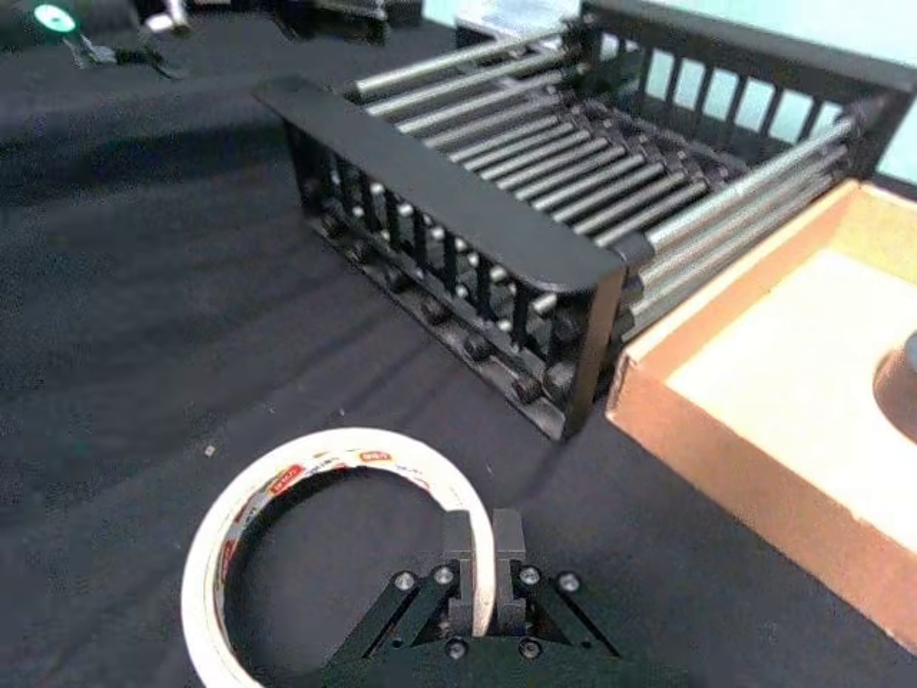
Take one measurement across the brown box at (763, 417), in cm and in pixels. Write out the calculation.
Physical span ≈ 11.9 cm
Edges: (608, 417), (883, 417)
Span in pixels = 883 - 608 = 275 px
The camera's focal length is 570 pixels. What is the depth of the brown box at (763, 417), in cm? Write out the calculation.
Distance from the camera = focal length * physical span / span in pixels = 570 * 11.9 / 275 = 24.7 cm
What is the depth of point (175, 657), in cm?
17.6
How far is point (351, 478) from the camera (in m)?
0.223
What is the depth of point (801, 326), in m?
0.278
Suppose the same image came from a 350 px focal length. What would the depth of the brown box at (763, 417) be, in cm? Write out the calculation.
Distance from the camera = focal length * physical span / span in pixels = 350 * 11.9 / 275 = 15.1 cm
